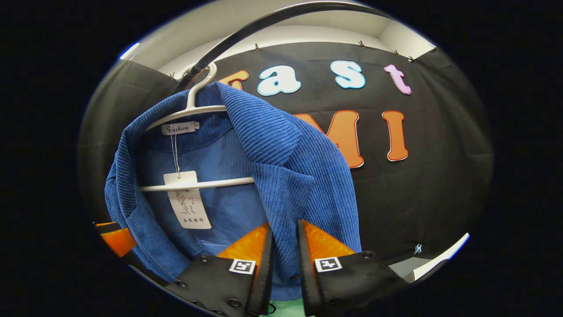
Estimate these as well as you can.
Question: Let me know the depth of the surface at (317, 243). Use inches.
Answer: 3.4 in

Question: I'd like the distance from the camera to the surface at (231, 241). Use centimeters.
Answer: 17.5 cm

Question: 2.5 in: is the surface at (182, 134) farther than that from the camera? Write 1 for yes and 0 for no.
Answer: 1

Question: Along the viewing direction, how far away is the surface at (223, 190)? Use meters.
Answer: 0.161 m

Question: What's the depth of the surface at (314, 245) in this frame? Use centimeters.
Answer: 8.4 cm

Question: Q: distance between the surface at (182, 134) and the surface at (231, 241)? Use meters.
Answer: 0.190 m

